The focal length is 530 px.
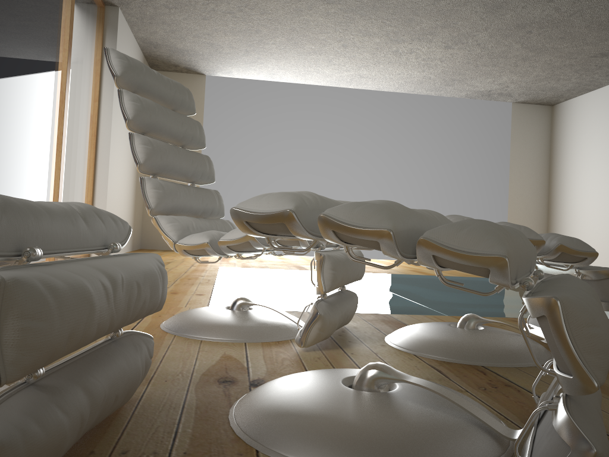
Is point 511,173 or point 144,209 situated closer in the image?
point 144,209

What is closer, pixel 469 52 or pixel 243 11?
pixel 243 11

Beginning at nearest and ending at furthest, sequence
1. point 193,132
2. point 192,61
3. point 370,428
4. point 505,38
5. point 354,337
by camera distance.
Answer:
point 370,428 → point 354,337 → point 193,132 → point 505,38 → point 192,61

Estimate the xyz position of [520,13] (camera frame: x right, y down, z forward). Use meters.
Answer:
(1.97, -1.82, 4.83)

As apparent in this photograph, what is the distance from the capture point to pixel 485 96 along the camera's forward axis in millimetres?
7704

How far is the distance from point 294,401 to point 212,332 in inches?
30.8

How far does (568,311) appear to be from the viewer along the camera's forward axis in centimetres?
66

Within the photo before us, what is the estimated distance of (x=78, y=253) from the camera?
0.88 m

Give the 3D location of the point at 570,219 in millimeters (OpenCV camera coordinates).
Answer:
(3767, 102, 7461)

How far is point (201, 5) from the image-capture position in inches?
197

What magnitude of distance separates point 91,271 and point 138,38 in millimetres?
5868

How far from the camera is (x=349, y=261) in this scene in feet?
5.75

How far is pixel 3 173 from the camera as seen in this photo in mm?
3109

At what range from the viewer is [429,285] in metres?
3.91

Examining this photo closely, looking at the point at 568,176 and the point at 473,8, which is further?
the point at 568,176

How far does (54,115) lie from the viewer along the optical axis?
393 centimetres

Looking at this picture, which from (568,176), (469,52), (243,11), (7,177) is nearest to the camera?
(7,177)

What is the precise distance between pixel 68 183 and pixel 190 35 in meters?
2.36

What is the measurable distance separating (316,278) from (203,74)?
4.29m

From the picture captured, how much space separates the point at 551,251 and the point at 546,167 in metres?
7.13

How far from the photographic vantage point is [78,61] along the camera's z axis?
4.45 m

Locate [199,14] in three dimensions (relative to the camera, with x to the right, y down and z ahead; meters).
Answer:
(-1.04, -1.97, 5.23)

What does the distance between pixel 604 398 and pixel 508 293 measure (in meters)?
2.52
